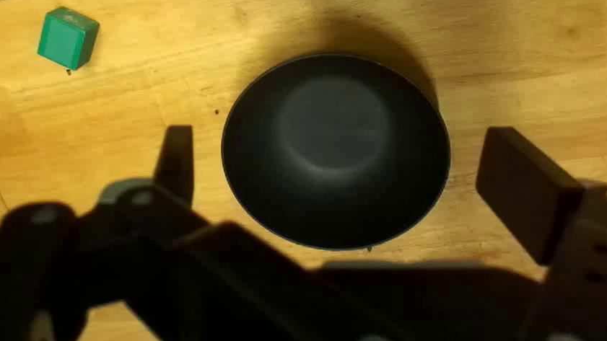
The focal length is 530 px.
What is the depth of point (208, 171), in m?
0.485
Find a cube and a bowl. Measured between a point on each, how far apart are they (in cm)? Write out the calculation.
Cube: at (66, 40), depth ~ 43.1 cm
Bowl: at (335, 119), depth ~ 43.5 cm
Offset in the image plane ~ 22.9 cm
Depth offset = 43.5 - 43.1 = 0.4 cm
Straight-line distance = sqrt(offset in the image plane**2 + depth offset**2) = sqrt(22.9**2 + 0.4**2) = 22.9 cm
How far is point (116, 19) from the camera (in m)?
0.448
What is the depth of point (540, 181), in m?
0.130
